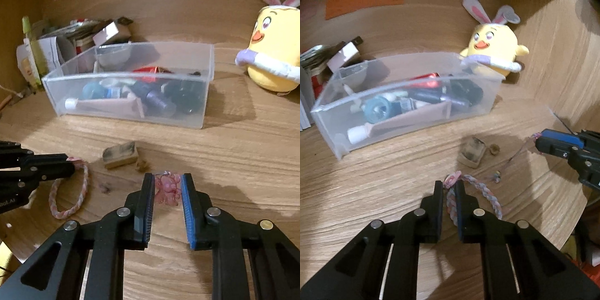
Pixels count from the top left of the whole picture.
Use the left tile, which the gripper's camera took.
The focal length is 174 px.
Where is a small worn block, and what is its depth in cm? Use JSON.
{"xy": [119, 153], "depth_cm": 18.5}
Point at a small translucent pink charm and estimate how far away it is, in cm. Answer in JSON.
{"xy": [167, 192], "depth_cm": 12.3}
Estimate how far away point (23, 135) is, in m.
0.239
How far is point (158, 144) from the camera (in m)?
0.207
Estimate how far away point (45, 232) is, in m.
0.123
